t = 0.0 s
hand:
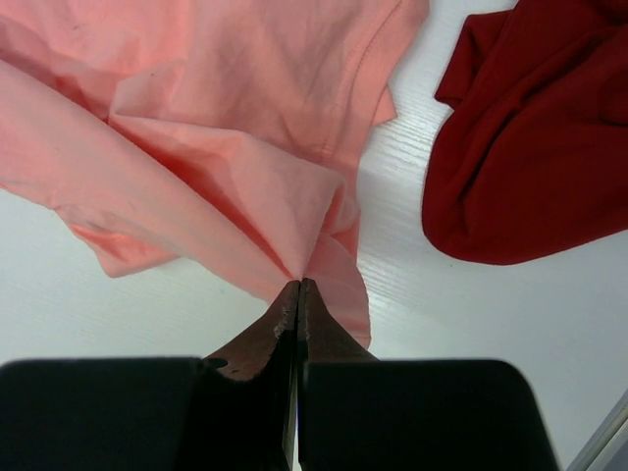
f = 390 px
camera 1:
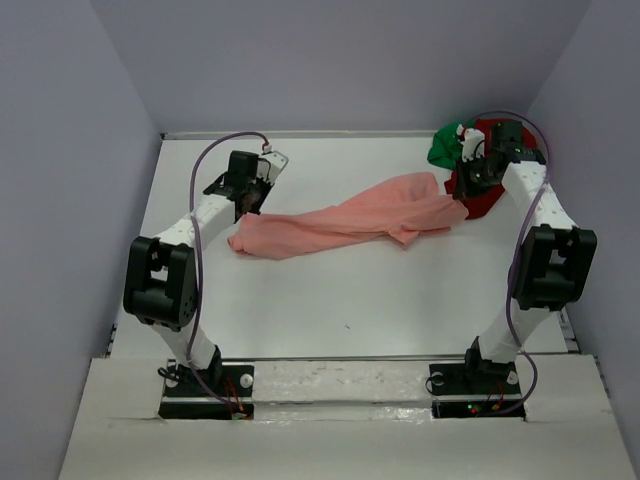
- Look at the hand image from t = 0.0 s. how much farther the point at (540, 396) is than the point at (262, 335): 19.2 cm
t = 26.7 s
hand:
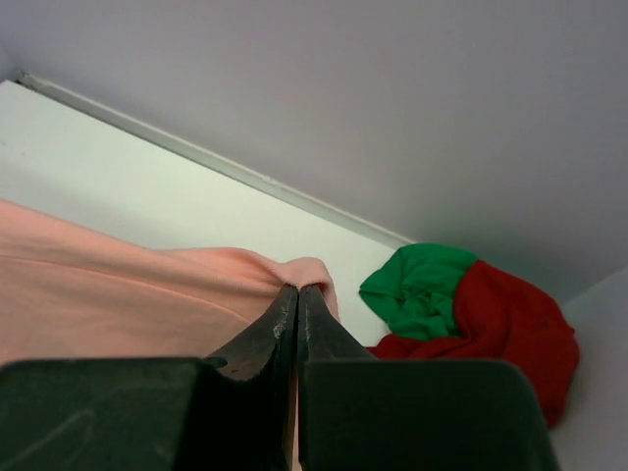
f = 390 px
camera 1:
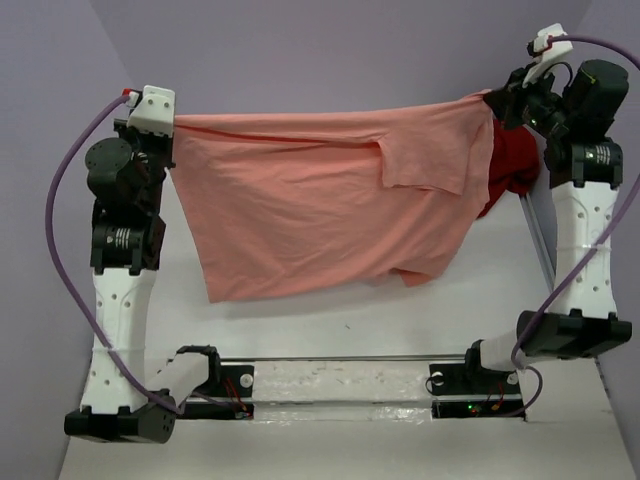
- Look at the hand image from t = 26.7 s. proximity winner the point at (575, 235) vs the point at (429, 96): the point at (429, 96)
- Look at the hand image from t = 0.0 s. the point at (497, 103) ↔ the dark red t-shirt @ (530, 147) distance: 3.1 cm
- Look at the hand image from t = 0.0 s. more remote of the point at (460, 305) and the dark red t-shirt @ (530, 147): the point at (460, 305)
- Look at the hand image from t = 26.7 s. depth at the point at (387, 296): 61.3 cm
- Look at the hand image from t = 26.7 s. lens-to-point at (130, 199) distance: 67.7 cm
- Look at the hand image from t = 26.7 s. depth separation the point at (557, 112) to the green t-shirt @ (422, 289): 18.7 cm
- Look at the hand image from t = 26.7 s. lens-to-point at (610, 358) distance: 48.3 cm
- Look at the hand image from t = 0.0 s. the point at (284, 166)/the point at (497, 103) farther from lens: the point at (497, 103)
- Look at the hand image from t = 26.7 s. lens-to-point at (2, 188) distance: 66.3 cm
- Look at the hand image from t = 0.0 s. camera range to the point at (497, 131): 21.9 cm
